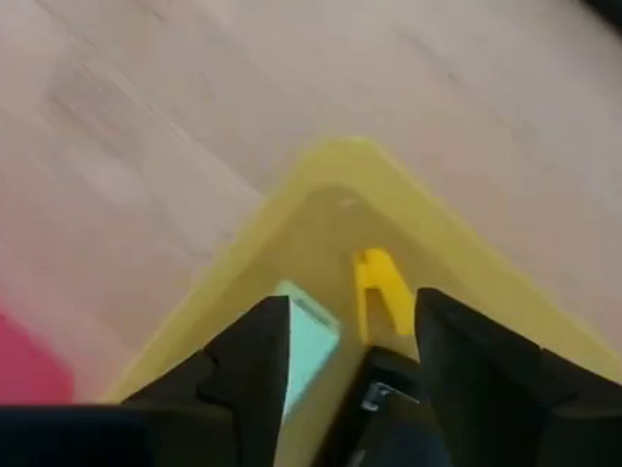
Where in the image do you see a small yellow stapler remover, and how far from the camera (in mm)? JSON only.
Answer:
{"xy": [381, 286], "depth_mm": 203}

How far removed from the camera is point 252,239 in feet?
0.684

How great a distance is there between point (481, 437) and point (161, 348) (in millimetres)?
167

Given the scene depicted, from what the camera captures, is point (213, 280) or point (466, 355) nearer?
point (466, 355)

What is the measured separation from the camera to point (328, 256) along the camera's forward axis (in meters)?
0.209

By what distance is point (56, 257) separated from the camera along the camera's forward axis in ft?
0.685

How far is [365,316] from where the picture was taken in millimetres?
209

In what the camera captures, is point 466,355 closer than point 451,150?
Yes

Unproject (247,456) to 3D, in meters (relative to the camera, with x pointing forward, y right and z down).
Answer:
(0.065, -0.009, 0.031)

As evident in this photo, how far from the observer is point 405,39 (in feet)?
0.670

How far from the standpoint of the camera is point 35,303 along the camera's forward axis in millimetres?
210

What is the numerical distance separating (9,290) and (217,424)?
0.203 meters

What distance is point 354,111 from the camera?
206mm

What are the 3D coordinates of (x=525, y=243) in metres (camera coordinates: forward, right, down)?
(0.210, 0.096, 0.005)

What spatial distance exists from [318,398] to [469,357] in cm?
14.5

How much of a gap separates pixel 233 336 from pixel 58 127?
0.174 metres

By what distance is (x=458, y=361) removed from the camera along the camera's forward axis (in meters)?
0.081
